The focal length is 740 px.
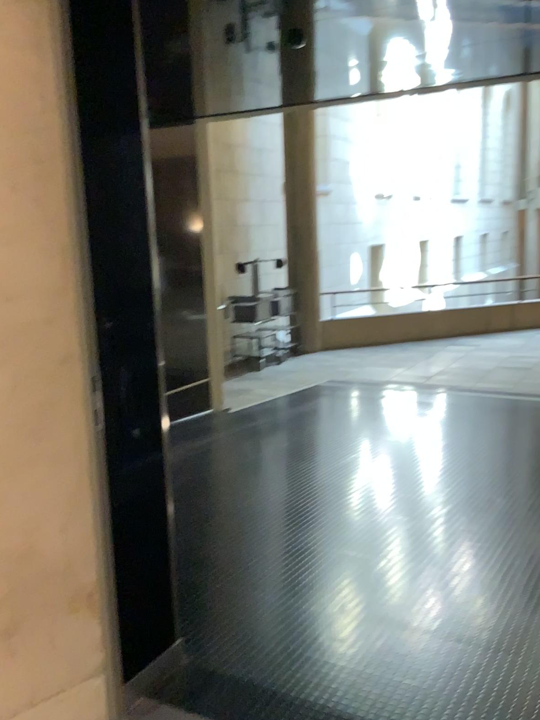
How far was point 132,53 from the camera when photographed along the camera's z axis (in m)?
2.17

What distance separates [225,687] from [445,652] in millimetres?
804

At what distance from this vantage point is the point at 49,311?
2.03 metres

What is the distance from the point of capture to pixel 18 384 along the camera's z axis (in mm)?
1978

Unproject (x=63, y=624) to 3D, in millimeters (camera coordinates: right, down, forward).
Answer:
(-607, 779, 2166)

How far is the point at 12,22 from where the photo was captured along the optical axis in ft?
6.10

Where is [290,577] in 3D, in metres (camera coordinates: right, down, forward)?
(0.09, 0.96, 3.25)

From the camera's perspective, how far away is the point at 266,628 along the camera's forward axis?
2840 millimetres

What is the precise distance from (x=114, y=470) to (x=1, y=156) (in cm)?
96

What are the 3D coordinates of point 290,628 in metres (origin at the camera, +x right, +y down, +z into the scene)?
(0.08, 1.03, 2.83)

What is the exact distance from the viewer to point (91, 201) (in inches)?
83.6

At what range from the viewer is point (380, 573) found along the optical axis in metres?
3.31

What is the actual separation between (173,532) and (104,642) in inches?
17.8

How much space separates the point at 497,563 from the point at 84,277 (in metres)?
2.33

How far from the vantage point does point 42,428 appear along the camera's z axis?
2042 millimetres

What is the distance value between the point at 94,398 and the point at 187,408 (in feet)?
1.46

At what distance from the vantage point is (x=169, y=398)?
97.4 inches
